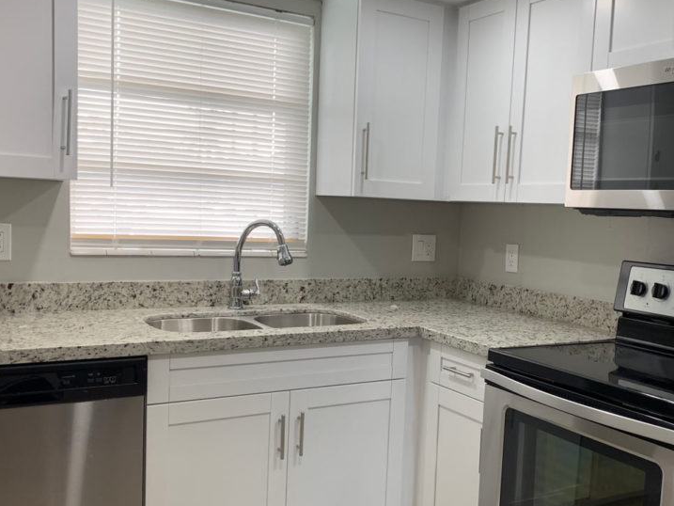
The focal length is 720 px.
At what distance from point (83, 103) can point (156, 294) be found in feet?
2.36

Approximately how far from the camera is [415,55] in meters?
2.85

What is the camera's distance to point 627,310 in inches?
89.8

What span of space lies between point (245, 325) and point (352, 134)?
83 centimetres

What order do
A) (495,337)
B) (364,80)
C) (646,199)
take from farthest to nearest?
(364,80), (495,337), (646,199)

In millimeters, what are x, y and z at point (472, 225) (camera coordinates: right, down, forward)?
(617, -126, 3257)

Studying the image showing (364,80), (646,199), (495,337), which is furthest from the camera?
(364,80)

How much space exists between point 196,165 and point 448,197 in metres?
1.00

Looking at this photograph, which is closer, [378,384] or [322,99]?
[378,384]

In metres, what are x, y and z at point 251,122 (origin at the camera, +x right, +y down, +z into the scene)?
(-0.34, -0.52, 2.93)

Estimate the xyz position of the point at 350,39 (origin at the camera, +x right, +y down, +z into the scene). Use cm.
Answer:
(5, -81, 279)

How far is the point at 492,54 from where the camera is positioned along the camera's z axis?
2.72 metres

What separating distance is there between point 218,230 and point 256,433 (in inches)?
35.4

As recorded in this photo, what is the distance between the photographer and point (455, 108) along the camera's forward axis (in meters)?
2.90

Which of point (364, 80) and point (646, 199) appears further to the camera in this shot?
point (364, 80)

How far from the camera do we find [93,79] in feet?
8.65

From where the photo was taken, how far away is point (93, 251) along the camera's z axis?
2.63 metres

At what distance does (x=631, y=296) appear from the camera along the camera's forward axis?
7.47ft

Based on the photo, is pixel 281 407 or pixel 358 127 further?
pixel 358 127

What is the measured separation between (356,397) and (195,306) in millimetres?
744

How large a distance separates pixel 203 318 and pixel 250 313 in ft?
0.58

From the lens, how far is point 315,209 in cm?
304

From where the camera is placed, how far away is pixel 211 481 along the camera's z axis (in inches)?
88.2
